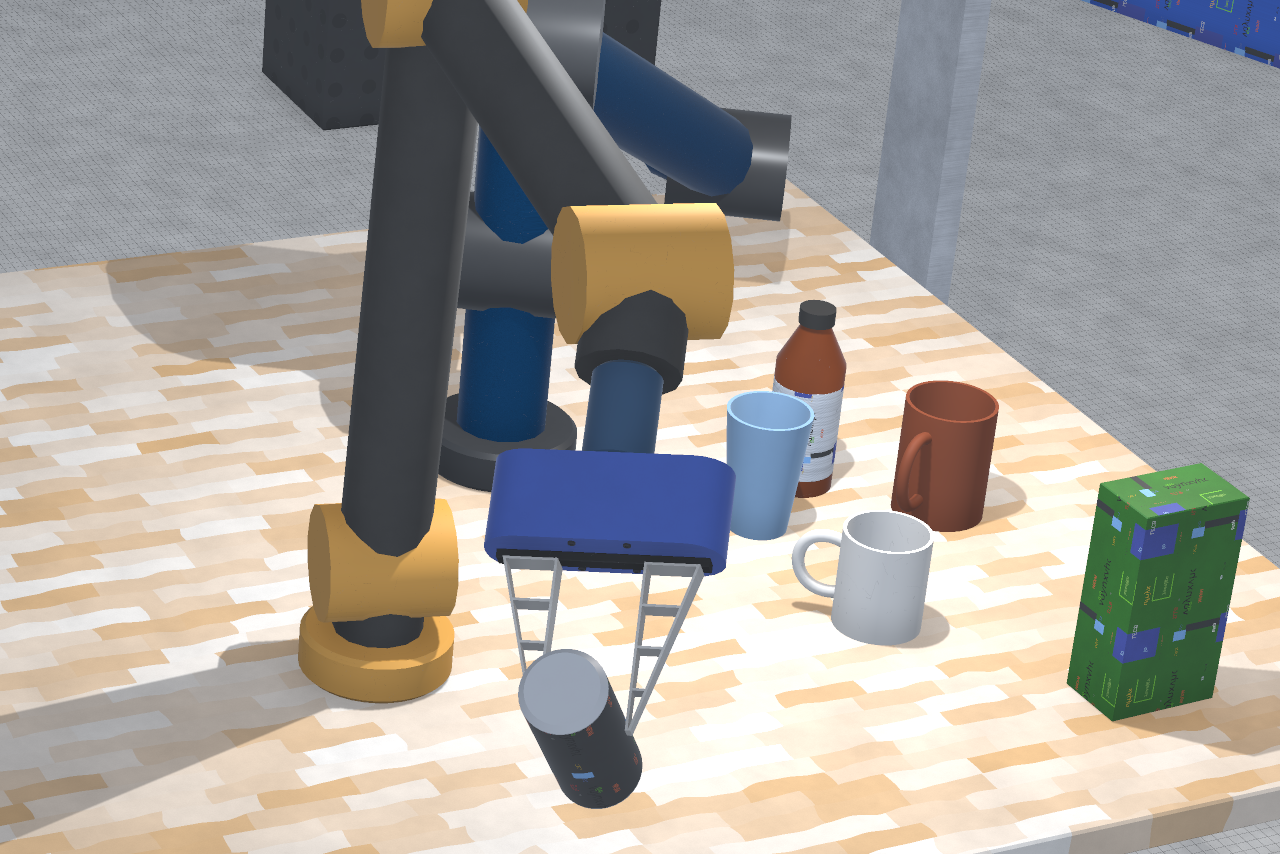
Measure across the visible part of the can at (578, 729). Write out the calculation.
Real size ≈ 5.2 cm
Edge pixels: (541, 748), (621, 709)
Size in the image = √((621 − 541)² + (748 − 709)²) = 89 px
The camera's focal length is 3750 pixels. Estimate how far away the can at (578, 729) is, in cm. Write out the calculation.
Depth = focal length × real size ÷ size in the image = 3750 × 5.2 ÷ 89 = 219.1 cm
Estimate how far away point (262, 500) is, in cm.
299.8
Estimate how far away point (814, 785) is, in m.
2.693
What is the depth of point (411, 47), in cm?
248.0
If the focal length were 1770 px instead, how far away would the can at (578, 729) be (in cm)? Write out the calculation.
Depth = focal length × real size ÷ size in the image = 1770 × 5.2 ÷ 89 = 103.4 cm
